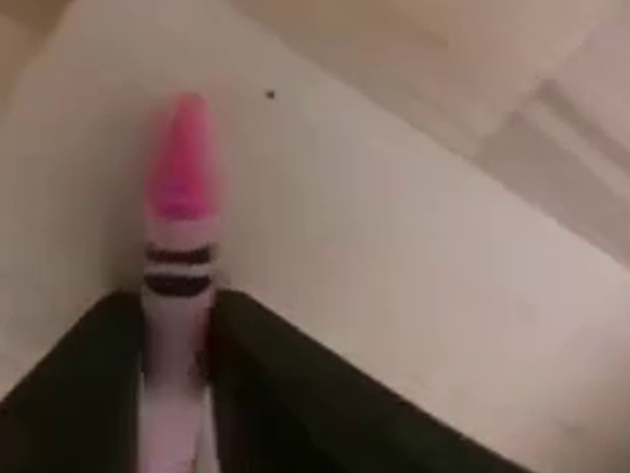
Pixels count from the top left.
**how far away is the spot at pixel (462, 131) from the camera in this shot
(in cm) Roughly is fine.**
roughly 10 centimeters

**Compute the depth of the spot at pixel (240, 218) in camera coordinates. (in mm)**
roughly 102 millimeters

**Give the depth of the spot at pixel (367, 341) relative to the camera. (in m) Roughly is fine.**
roughly 0.12 meters

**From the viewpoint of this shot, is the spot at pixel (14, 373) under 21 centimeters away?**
yep

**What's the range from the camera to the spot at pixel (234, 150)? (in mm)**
roughly 97 millimeters

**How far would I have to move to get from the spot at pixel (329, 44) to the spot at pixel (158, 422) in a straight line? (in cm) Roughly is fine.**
roughly 5 centimeters

